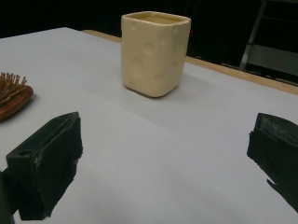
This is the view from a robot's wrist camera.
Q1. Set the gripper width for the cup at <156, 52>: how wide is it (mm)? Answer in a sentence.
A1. A gripper closing on the cup at <156, 52> needs an opening of about 100mm.

